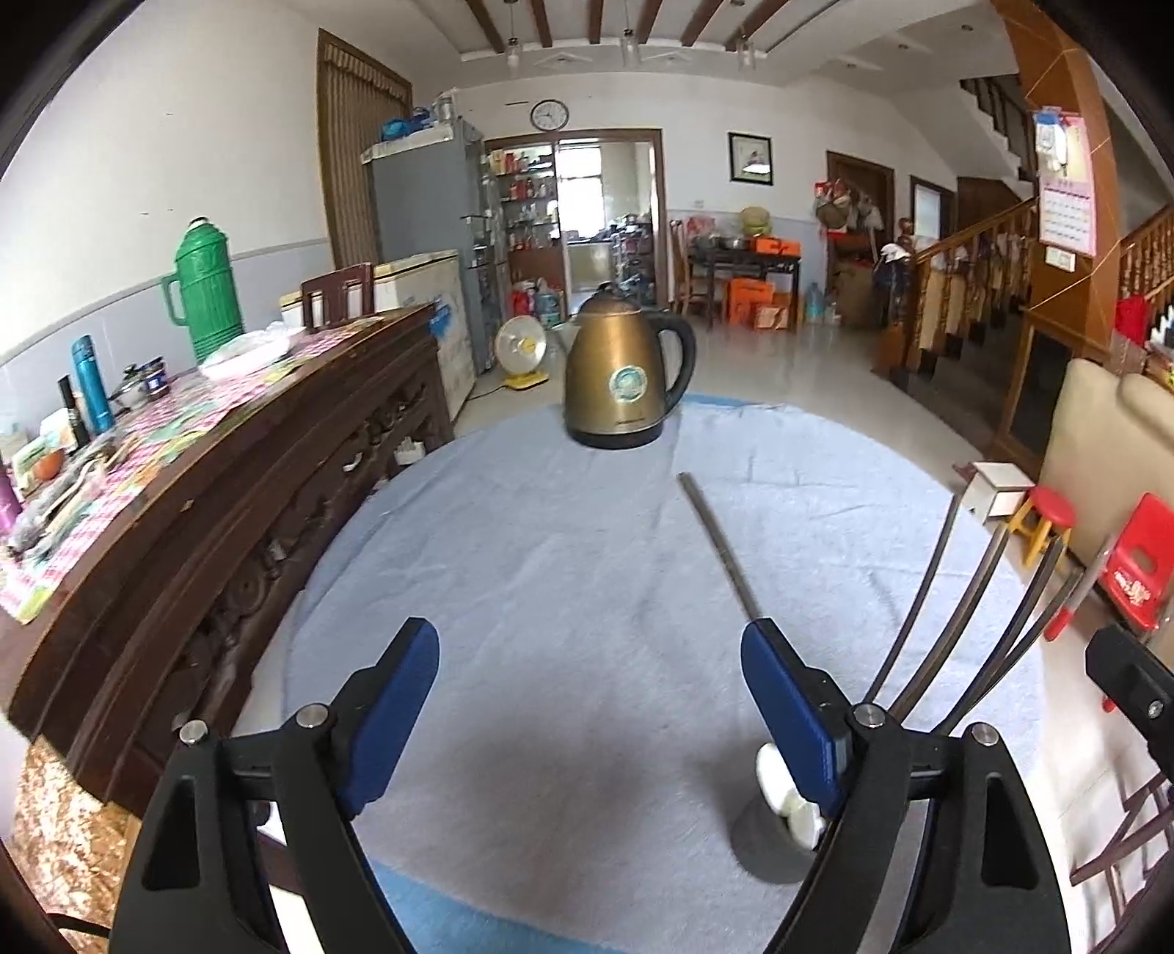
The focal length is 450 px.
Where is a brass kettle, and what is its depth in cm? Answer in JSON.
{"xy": [617, 402], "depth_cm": 63.2}
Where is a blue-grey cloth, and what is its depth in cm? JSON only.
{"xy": [572, 780], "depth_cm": 27.5}
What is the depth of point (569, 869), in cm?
21.8
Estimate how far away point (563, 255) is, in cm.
403.2
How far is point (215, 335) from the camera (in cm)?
62.7
